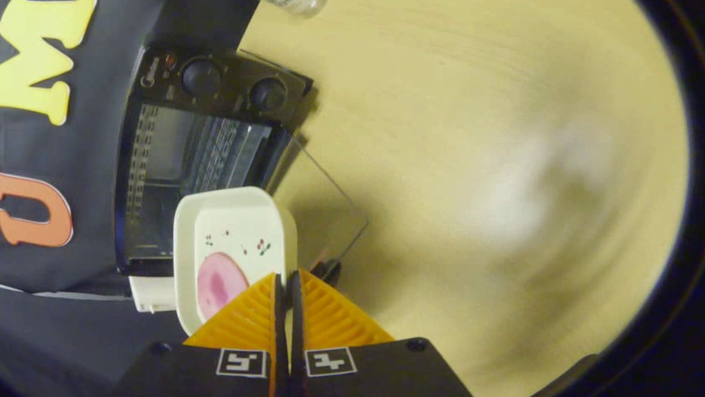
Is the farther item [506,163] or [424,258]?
[424,258]

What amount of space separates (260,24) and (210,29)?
0.613 feet

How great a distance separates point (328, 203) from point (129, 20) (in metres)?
0.624

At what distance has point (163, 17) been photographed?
36.2cm

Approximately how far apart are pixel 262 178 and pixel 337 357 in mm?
287

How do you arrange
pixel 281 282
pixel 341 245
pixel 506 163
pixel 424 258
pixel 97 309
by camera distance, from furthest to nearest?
pixel 97 309
pixel 341 245
pixel 424 258
pixel 506 163
pixel 281 282

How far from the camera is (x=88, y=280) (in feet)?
1.896

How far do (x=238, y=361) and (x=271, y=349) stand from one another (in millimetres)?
19

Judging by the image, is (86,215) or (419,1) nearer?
(419,1)

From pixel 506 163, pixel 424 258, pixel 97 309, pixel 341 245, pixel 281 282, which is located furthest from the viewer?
pixel 97 309

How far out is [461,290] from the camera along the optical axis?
198 mm

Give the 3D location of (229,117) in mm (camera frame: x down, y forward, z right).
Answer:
(-92, 240, -121)

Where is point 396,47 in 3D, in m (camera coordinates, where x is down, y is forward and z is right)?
(-0.161, 0.225, 0.053)

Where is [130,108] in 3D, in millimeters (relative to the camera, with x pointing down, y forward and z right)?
(-85, 160, -186)

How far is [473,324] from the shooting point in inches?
7.31

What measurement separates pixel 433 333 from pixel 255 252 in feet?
0.577

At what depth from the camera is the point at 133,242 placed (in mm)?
277

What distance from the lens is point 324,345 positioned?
86mm

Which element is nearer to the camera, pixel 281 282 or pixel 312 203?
pixel 281 282

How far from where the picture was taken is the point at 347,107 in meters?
0.267

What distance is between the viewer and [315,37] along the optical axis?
29.5 cm

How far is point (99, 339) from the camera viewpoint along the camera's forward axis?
415 mm

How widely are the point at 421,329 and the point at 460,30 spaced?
0.295 m
